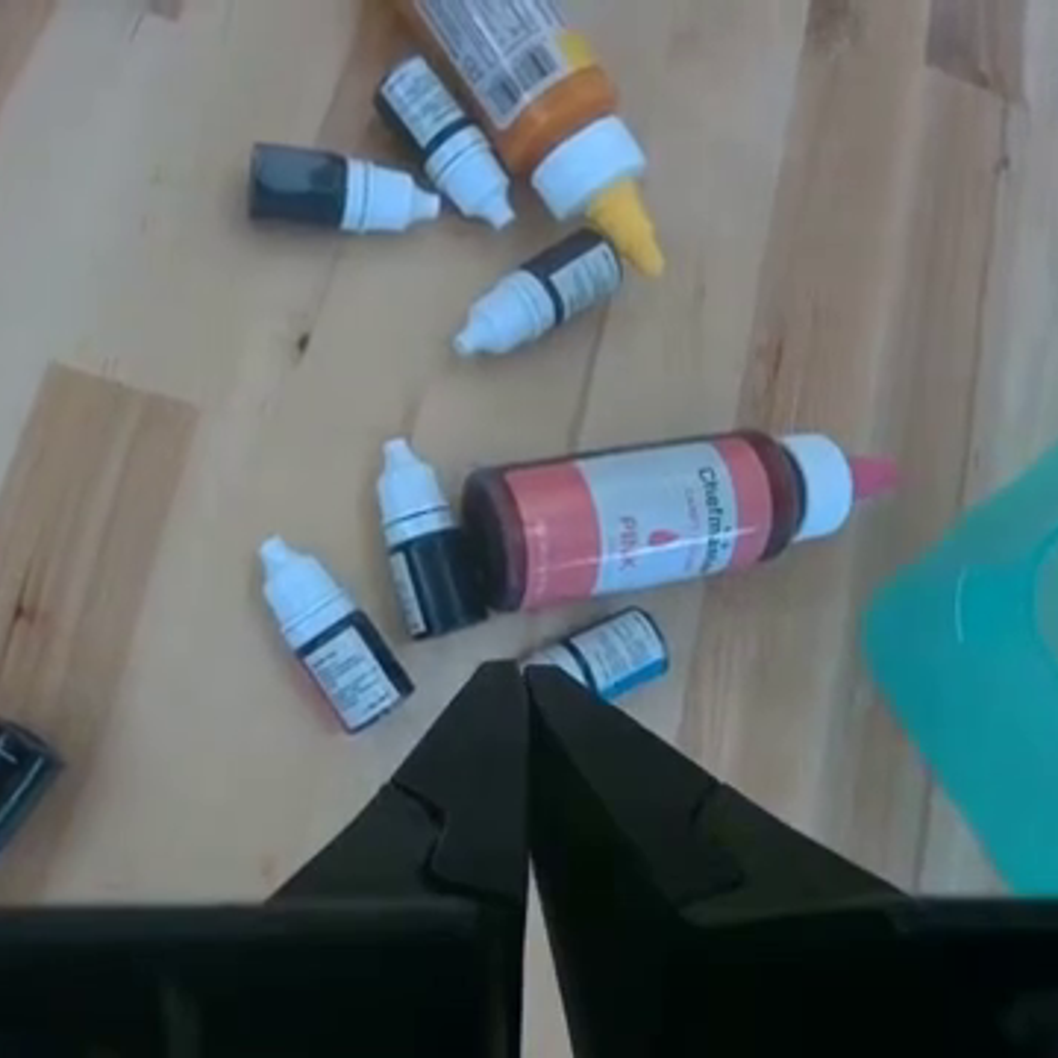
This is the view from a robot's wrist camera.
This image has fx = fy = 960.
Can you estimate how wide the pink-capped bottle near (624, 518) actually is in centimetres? 3.3cm
